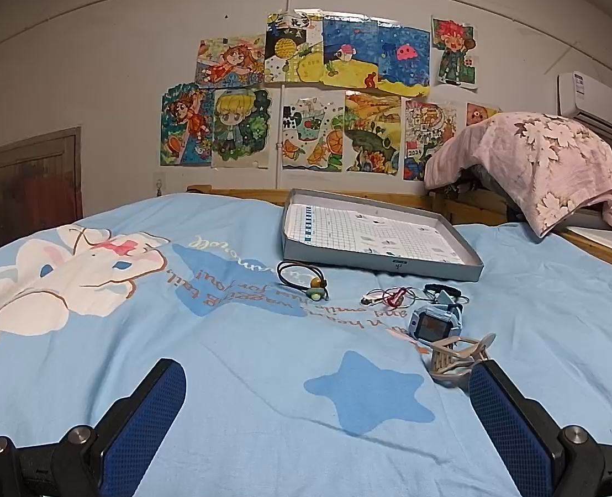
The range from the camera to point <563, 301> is 362 millimeters.
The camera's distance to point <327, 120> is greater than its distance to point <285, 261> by 882 millimeters.
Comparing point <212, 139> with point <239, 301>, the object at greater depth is point <212, 139>.
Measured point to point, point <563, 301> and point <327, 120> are 1256 millimeters apart.
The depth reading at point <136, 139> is 1397 millimeters.
